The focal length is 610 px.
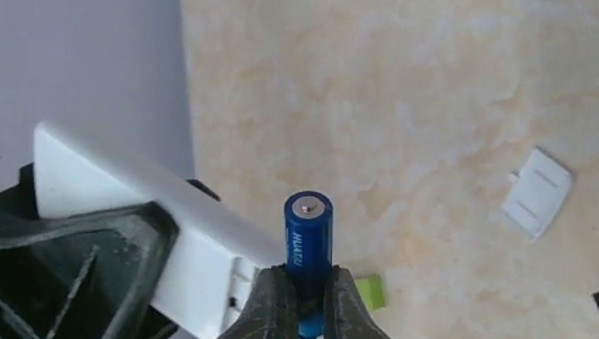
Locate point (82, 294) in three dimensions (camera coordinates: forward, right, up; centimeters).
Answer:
(23.0, -8.1, -4.7)

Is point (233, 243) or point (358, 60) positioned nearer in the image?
point (233, 243)

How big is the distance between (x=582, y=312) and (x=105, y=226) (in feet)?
0.89

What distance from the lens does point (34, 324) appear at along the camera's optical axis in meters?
0.24

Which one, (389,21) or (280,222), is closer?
(389,21)

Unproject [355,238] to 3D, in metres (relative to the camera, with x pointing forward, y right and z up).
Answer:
(0.508, 0.047, -0.057)

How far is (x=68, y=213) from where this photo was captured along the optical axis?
23.9 centimetres

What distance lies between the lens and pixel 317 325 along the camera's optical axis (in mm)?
128

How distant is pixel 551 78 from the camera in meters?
0.35

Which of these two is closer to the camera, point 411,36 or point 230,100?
point 411,36

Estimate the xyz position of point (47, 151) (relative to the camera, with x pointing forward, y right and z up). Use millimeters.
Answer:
(231, -93, 6)

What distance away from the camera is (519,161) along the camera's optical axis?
0.37 m

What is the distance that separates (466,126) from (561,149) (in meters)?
0.07

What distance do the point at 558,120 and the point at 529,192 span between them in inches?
1.85

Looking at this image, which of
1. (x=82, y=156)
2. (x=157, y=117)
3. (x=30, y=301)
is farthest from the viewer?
(x=157, y=117)

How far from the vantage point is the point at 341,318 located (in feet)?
0.34

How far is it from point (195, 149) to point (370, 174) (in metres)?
0.32

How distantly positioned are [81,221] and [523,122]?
26.4 centimetres

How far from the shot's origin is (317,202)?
0.13 meters

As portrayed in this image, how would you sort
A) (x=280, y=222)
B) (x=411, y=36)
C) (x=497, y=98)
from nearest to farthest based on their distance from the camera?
1. (x=497, y=98)
2. (x=411, y=36)
3. (x=280, y=222)

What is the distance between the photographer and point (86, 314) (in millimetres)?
235

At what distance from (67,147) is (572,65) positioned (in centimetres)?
26.9

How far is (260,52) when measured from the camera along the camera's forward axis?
0.61 meters
